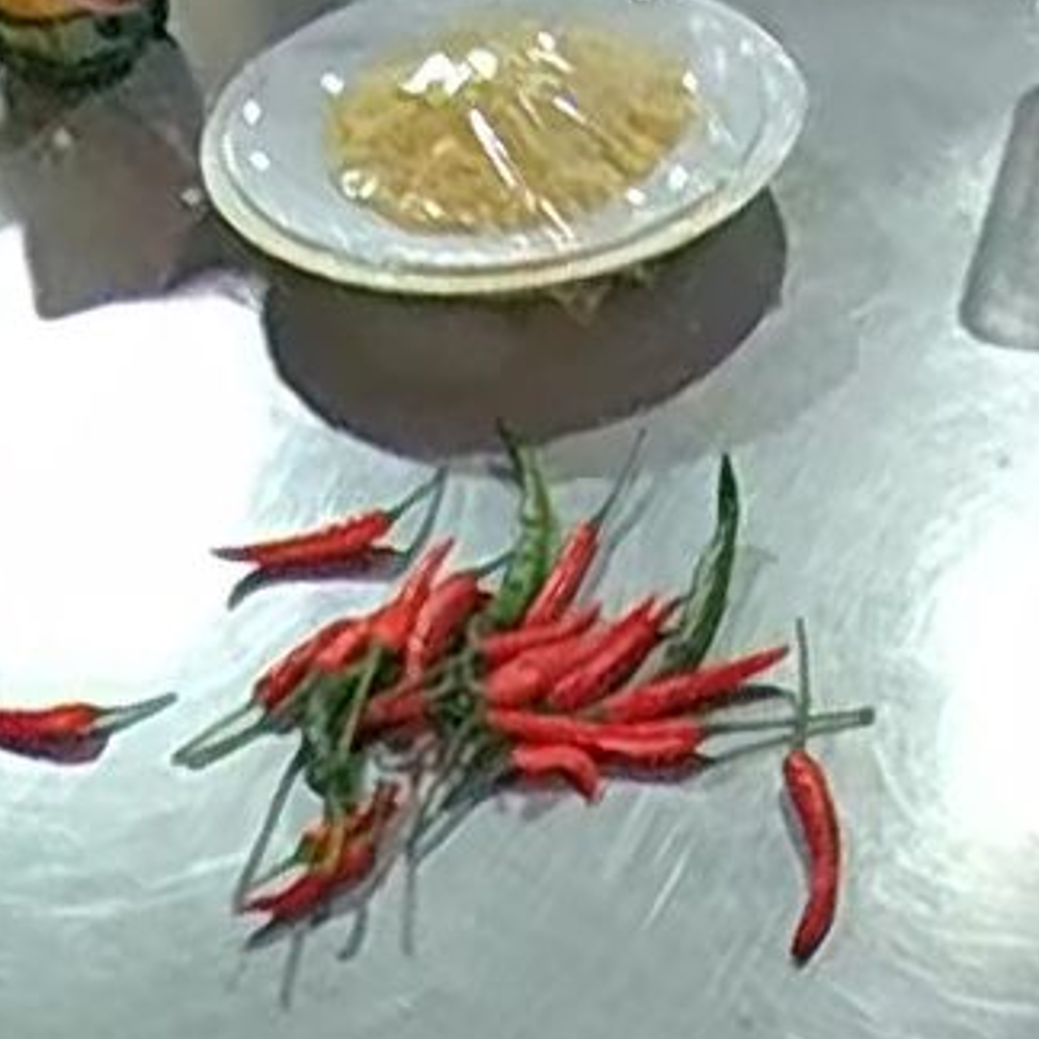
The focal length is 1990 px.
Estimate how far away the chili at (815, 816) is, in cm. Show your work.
Endpoints: (798, 620), (811, 962)
True size ≈ 9.4 cm
Apparent size = sqrt((811 - 798)^2 + (962 - 620)^2) = 342 px
Depth = focal length * true size / apparent size = 1990 * 9.4 / 342 = 54.7 cm
